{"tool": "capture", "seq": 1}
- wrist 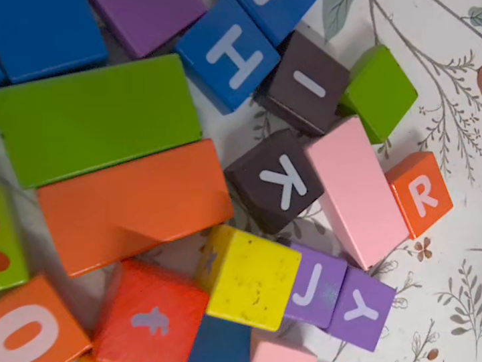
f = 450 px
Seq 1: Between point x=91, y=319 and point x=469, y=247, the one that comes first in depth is point x=91, y=319.
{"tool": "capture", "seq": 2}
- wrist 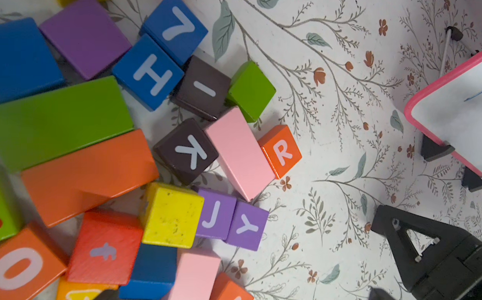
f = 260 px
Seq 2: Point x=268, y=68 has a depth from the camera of 0.207 m.
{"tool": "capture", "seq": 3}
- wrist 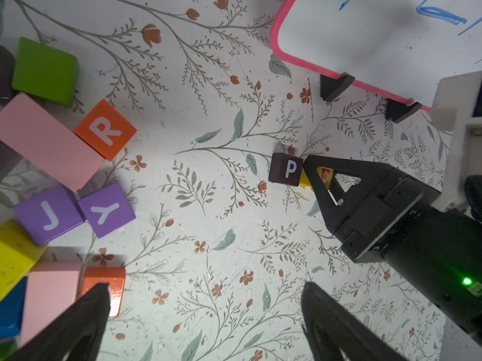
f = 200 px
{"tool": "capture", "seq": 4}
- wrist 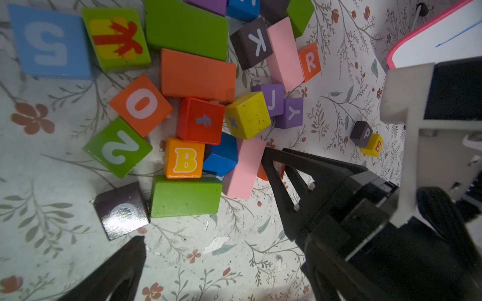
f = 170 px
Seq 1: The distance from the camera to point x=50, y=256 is 0.171 m.
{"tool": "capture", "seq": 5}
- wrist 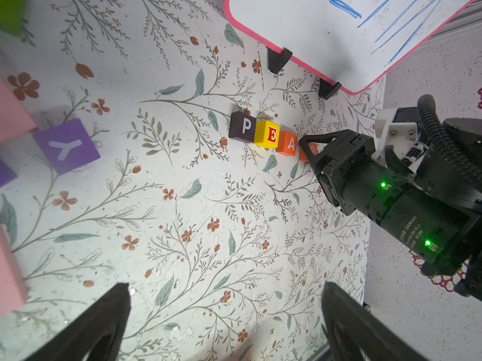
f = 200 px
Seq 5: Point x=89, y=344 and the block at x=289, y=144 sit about 0.287 m from each other.
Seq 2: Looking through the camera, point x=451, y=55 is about 0.347 m away.
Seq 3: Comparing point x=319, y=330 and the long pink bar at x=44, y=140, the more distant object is the long pink bar at x=44, y=140.
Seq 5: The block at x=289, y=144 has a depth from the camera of 0.305 m.
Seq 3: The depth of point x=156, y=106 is 0.160 m.
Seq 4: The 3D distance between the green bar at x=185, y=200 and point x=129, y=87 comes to 0.088 m.
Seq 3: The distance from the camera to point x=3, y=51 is 0.098 m.
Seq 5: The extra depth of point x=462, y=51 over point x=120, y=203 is 0.343 m.
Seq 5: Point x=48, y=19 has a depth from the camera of 0.137 m.
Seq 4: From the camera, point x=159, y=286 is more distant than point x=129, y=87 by 0.052 m.
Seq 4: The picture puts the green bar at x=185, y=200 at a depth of 0.142 m.
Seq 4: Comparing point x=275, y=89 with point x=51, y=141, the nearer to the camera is point x=51, y=141.
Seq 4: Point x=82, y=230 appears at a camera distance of 0.125 m.
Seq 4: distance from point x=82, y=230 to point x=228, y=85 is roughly 0.152 m
